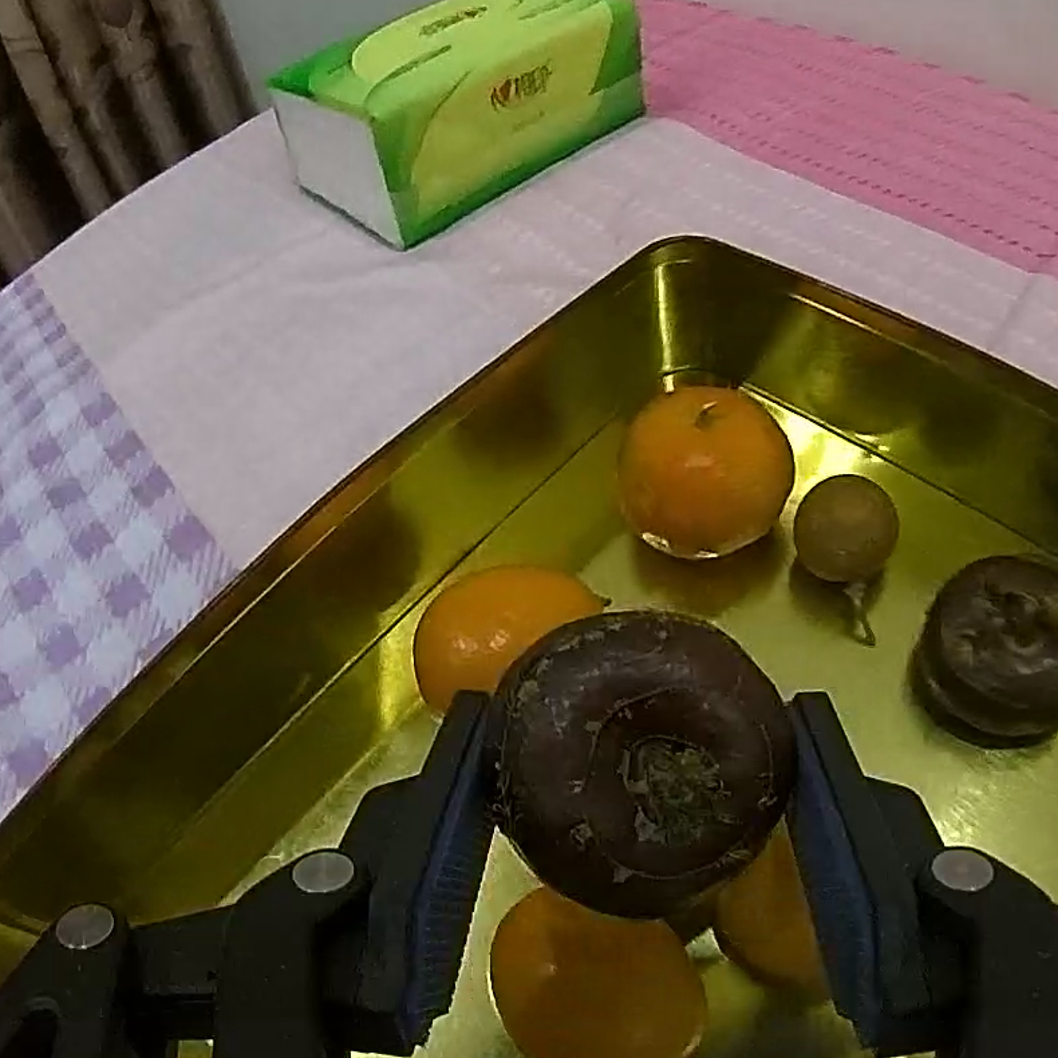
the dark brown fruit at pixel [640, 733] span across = 1.6 in.
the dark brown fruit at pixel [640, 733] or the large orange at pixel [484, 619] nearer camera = The dark brown fruit.
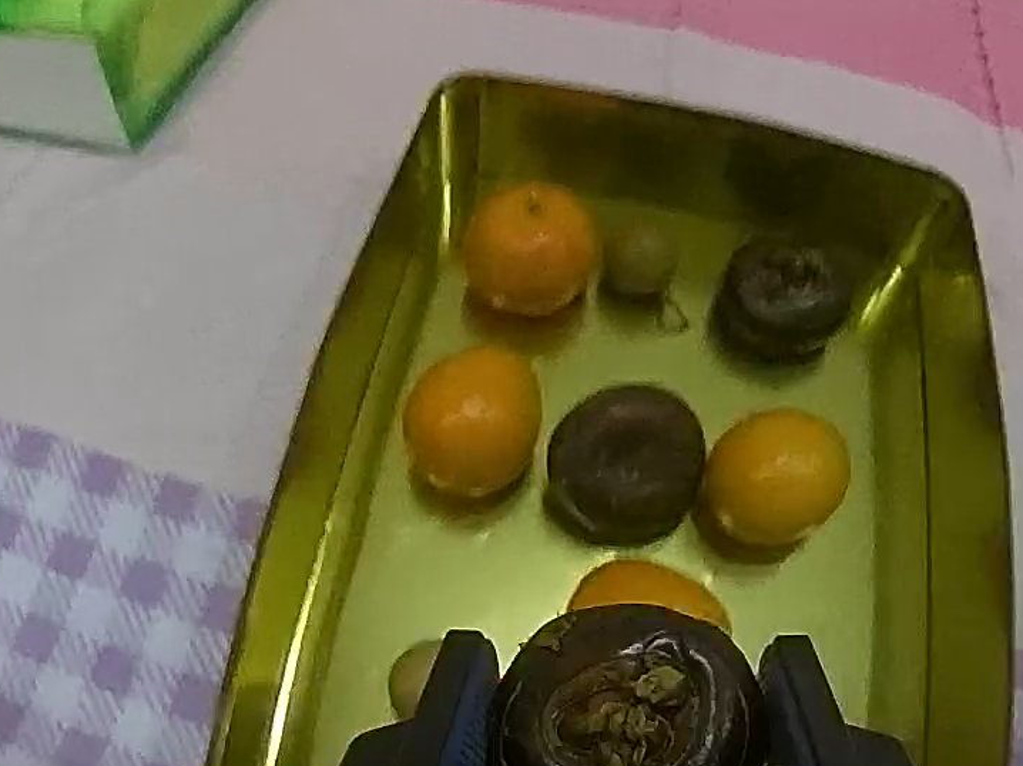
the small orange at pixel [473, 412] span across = 1.5 in.
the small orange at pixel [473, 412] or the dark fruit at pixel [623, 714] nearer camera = The dark fruit.
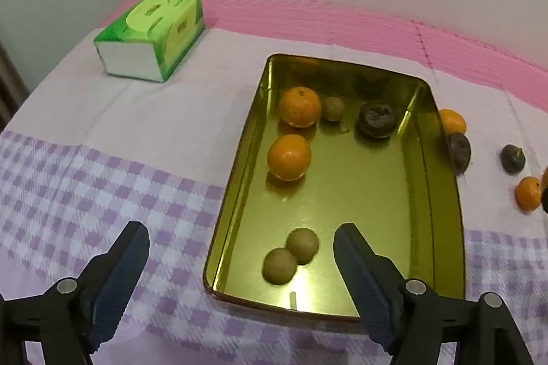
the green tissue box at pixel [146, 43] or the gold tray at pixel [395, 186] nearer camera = The gold tray.
